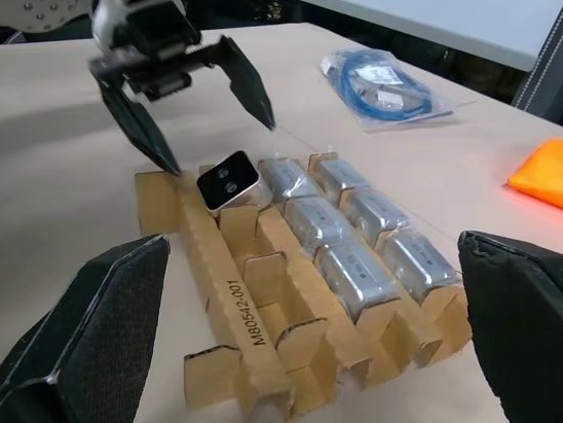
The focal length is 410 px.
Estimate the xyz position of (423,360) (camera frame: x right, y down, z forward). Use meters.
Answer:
(0.083, 0.087, 0.235)

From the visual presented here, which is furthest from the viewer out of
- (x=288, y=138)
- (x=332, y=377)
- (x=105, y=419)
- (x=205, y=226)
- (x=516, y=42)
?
(x=516, y=42)

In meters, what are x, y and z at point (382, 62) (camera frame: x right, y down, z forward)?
(0.141, -0.208, 0.568)

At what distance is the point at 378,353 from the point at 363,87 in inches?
15.56

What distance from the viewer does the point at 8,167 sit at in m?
0.335

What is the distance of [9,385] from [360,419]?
19.5 cm

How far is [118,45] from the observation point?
26.4cm

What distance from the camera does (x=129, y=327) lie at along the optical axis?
0.076 metres

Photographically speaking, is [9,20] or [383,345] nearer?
[383,345]

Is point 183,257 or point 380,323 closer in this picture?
point 380,323

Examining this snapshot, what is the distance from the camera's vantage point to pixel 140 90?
282 mm

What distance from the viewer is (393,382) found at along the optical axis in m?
0.230

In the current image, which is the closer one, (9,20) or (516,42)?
(9,20)

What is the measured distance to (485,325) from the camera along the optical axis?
86mm

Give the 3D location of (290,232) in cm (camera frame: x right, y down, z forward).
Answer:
(0.6, 1.3, 25.9)

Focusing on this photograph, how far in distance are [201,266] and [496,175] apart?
0.363 m

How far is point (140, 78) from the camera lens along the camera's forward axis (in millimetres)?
276

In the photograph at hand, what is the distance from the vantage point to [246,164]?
0.269m

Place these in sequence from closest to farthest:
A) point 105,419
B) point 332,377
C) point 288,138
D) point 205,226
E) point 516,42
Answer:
point 105,419
point 332,377
point 205,226
point 288,138
point 516,42

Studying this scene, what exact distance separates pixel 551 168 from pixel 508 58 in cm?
55.6

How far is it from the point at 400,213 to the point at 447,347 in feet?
0.296

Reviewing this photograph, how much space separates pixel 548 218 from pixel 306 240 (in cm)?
28.5

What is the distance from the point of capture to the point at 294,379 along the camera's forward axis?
0.682ft
